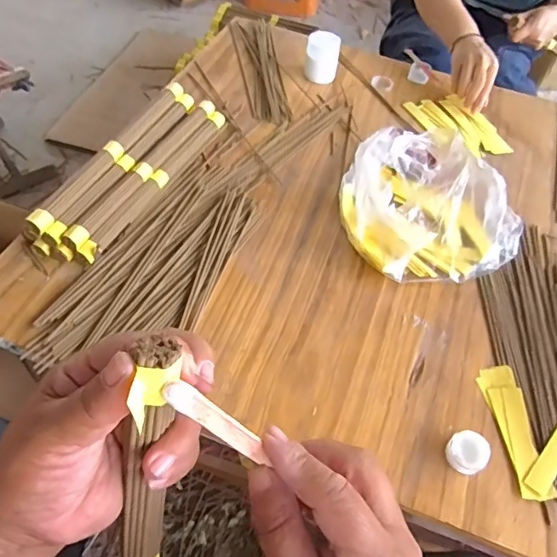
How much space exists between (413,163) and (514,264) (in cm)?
19.3

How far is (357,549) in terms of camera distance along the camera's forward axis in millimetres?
200

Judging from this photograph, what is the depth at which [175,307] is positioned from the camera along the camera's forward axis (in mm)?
562

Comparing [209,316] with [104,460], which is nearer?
[104,460]

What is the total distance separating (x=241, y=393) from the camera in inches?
20.30

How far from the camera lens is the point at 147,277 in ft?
1.905

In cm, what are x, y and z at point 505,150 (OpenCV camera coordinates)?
(35.7, -20.2, 78.8)

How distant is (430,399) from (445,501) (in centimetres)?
10.2

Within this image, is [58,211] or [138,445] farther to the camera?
[58,211]

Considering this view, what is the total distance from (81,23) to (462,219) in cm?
157.9

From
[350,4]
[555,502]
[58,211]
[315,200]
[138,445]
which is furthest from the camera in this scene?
[350,4]

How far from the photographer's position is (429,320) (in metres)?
0.585

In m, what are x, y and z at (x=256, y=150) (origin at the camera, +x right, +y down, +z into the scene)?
(-0.032, -0.189, 0.739)

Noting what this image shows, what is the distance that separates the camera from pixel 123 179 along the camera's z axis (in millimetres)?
638

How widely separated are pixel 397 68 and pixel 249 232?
50.8 cm

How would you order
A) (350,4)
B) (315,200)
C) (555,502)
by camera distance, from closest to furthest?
1. (555,502)
2. (315,200)
3. (350,4)

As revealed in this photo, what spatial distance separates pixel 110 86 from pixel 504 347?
1.358 metres

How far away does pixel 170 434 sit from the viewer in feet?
0.733

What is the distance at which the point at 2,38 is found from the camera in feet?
5.239

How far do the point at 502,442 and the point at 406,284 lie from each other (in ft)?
0.668

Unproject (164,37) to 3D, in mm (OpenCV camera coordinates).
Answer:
(-378, -803, 1665)

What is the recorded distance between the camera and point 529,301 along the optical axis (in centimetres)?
61.3

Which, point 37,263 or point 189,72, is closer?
point 37,263
